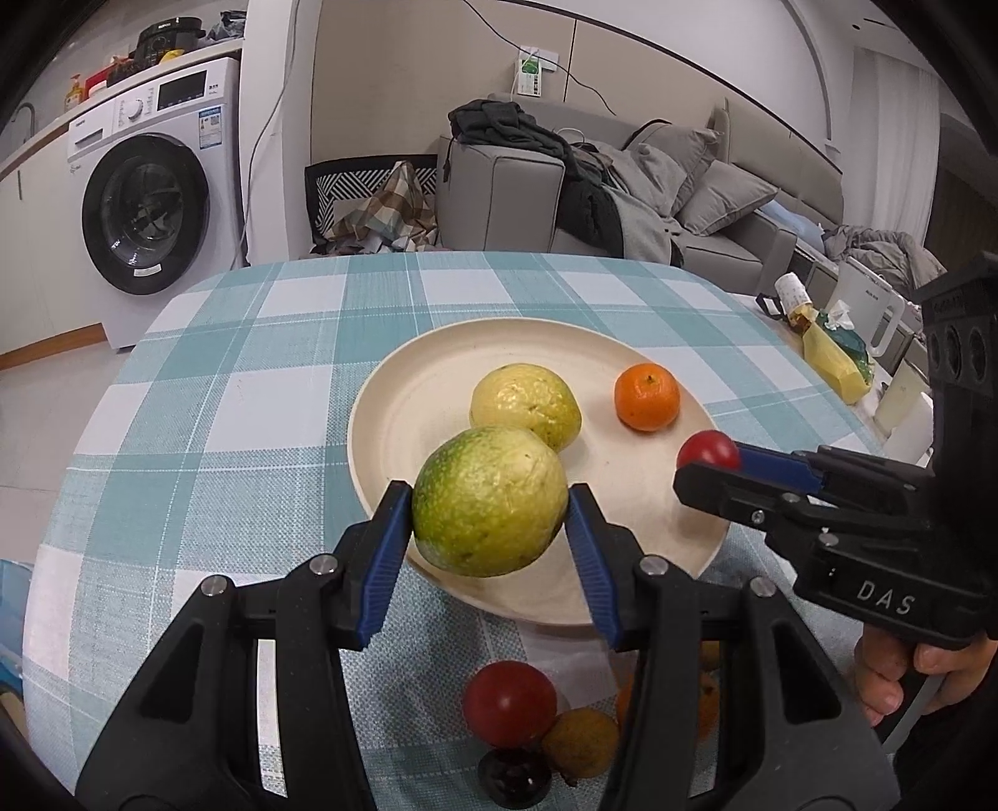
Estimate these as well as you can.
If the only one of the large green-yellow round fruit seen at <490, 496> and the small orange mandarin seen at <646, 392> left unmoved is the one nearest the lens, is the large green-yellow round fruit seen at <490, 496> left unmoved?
yes
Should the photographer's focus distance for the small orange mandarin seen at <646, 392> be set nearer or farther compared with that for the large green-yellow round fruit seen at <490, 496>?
farther
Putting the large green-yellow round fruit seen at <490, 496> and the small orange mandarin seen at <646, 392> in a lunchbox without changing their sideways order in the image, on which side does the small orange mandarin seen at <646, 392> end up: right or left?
right
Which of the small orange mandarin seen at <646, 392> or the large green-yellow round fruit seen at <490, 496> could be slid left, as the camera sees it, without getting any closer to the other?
the large green-yellow round fruit
